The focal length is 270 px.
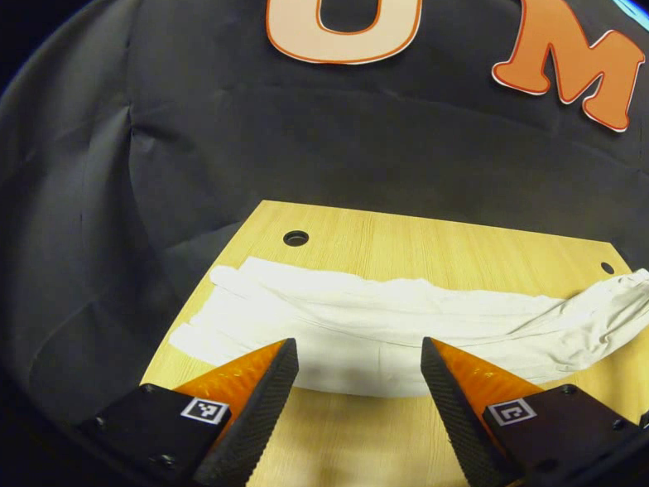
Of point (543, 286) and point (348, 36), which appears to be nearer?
point (348, 36)

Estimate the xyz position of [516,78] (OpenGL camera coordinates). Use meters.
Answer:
(0.318, 0.325, -0.278)

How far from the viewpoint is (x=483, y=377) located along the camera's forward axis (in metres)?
0.087

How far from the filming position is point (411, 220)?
0.621m

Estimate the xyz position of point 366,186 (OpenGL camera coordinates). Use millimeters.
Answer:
(94, 147, -584)

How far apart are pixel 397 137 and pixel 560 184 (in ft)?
1.330

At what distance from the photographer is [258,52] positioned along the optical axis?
37.5 cm

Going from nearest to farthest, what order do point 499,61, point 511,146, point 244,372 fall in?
point 244,372, point 499,61, point 511,146

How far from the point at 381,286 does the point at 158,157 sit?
57.1 centimetres

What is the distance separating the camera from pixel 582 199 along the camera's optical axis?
412 millimetres

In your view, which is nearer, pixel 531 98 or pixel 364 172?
pixel 531 98

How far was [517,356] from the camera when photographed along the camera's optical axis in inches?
11.64

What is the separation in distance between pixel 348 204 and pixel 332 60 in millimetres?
383

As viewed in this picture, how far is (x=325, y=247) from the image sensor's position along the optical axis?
1.810 ft

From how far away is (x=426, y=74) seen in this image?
1.128ft

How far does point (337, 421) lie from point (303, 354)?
0.410 feet

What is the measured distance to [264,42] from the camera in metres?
0.357

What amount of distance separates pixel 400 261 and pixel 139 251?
0.604 meters

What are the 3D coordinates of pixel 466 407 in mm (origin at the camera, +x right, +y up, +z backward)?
(49, -71, -70)

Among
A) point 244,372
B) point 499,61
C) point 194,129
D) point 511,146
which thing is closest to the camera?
point 244,372

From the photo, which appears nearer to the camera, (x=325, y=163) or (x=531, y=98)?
(x=531, y=98)

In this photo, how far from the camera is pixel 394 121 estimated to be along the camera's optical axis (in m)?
0.439

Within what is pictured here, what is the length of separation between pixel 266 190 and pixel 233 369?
0.600 meters
